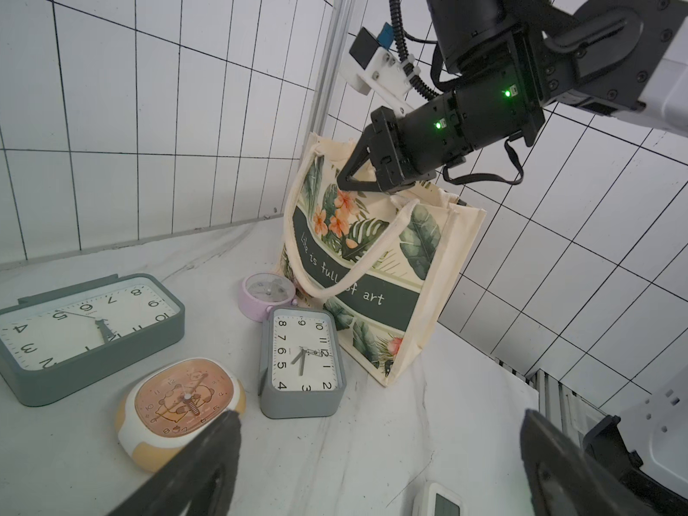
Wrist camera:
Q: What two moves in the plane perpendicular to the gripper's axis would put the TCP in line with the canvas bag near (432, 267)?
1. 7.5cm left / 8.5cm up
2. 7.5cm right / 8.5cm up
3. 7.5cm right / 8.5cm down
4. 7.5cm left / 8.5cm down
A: 3. 7.5cm right / 8.5cm down
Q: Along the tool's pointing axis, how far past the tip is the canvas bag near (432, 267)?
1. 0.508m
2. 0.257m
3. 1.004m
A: 2. 0.257m
